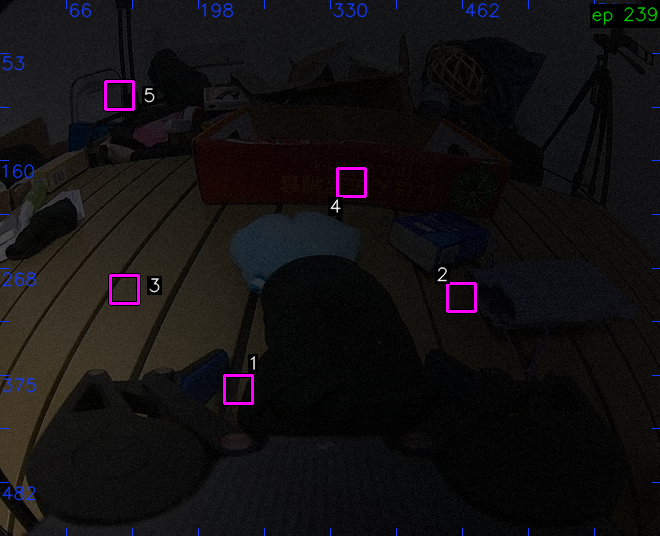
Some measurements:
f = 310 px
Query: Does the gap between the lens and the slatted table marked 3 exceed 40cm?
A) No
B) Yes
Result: A
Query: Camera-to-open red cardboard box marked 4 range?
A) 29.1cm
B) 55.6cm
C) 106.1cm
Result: A
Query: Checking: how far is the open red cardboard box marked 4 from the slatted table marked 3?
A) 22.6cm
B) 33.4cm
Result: A
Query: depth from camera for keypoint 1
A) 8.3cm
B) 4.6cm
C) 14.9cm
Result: C
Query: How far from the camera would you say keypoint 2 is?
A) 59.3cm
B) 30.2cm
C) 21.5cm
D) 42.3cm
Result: C
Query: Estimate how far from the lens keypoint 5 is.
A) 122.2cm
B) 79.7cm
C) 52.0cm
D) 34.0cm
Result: B
